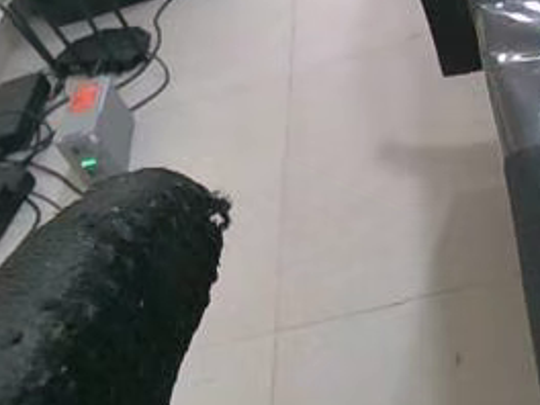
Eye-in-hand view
Prompt: Compare the depth of pixel x=129, y=219 and pixel x=408, y=178; which is closer to the camera?
Response: pixel x=129, y=219

Prompt: Tell me the distance between the camera and pixel x=33, y=385. I need it in centimetres. Number only.
Response: 6.8

Prompt: how much farther is pixel x=408, y=254 compared to pixel x=500, y=5
I need it in centimetres. Number only.
Response: 87.8

Prompt: Of pixel x=248, y=383 and pixel x=64, y=336, is the latter farther from the camera? Yes or no?
Response: No

Prompt: Please give distance of pixel x=408, y=254 from pixel x=500, y=5. I need it in centimetres. Number only.
Response: 89.5

Prompt: Give me the direct distance from pixel x=64, y=336 to pixel x=33, y=385. I need it in centimetres. Number only.
Response: 0.5

